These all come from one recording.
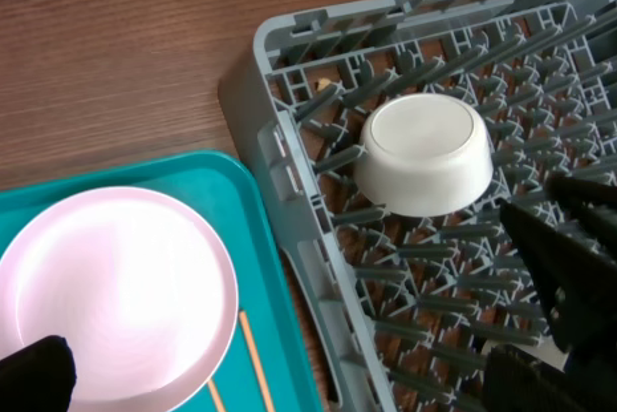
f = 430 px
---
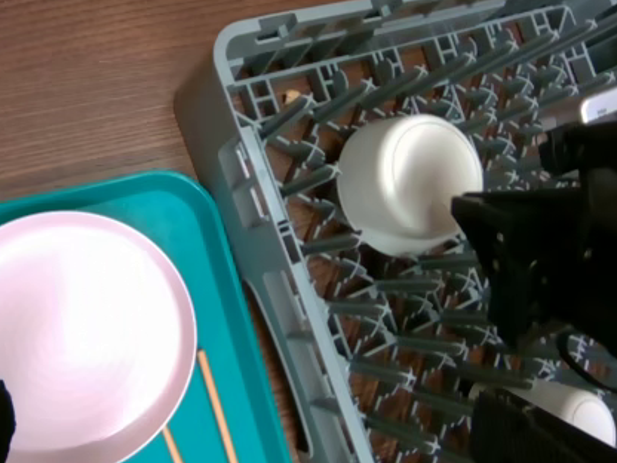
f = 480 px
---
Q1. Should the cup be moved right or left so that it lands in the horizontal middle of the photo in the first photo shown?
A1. left

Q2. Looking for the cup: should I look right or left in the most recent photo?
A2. right

